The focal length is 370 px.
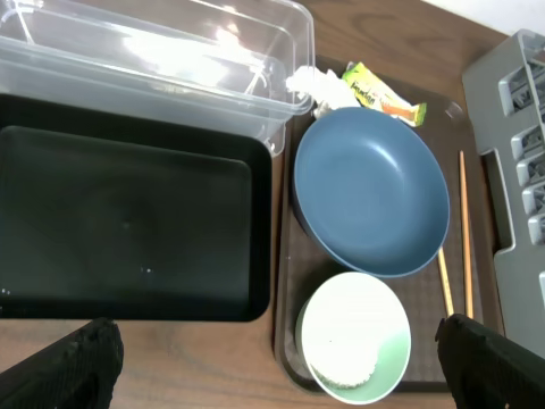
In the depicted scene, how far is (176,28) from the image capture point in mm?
426

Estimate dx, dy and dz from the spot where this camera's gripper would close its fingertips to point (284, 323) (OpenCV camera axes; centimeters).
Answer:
(1.2, 8.8, 28.3)

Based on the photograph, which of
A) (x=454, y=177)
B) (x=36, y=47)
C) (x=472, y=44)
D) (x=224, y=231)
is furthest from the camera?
(x=472, y=44)

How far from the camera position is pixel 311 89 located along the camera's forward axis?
35.6 cm

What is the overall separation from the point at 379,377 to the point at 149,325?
229 millimetres

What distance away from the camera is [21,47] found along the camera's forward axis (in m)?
0.274

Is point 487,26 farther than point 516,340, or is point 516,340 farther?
point 487,26

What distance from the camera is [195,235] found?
377 millimetres

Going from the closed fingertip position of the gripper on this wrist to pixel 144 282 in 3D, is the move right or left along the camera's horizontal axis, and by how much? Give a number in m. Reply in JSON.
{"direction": "left", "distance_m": 0.120}

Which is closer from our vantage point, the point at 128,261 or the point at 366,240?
the point at 128,261

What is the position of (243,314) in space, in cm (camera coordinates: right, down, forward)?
(-2.9, 10.8, 36.5)

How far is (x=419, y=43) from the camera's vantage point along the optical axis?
0.593 metres

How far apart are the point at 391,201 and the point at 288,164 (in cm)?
13.9

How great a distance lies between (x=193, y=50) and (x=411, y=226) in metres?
0.336

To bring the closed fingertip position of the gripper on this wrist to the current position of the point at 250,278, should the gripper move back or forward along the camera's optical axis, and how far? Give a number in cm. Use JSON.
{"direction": "forward", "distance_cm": 28.4}

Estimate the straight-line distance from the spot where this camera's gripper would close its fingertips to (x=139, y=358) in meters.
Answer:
0.282

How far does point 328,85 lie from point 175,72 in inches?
7.21

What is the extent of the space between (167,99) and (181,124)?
0.043 meters

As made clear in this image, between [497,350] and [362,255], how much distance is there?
0.355m

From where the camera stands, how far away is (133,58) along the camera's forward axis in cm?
41.3

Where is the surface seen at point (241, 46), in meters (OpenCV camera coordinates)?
(-0.038, -0.191, 0.443)

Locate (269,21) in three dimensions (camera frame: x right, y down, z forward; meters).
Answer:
(-0.003, -0.199, 0.399)

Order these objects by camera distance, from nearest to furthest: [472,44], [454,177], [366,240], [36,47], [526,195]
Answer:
1. [36,47]
2. [366,240]
3. [526,195]
4. [454,177]
5. [472,44]

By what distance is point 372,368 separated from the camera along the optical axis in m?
0.374

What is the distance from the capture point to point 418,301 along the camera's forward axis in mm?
440

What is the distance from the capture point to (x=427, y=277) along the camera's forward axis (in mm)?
455

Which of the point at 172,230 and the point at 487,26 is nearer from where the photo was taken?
the point at 172,230
